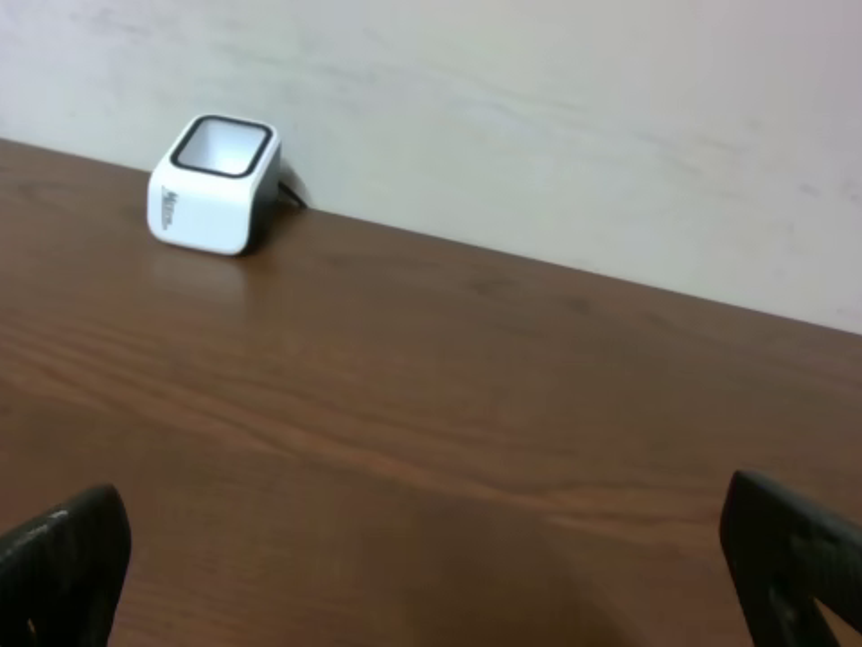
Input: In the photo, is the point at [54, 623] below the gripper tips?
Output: Yes
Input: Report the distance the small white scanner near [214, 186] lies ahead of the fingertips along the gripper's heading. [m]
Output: 0.409 metres
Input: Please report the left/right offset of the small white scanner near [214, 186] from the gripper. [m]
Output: Left by 0.168 metres
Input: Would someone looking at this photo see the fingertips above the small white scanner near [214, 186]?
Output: No
